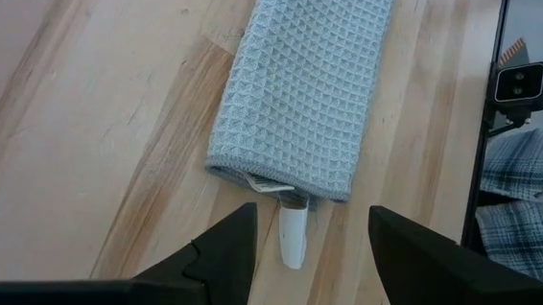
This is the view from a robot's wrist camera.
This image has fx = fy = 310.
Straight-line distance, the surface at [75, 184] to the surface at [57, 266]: 35 millimetres.
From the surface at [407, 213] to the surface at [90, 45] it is 255 millimetres.
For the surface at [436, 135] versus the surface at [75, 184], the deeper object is the surface at [436, 135].
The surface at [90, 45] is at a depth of 145 millimetres.
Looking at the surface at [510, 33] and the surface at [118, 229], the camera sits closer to the surface at [118, 229].
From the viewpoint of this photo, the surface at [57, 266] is 134 millimetres away.
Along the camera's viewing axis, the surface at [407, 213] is 265 millimetres out.
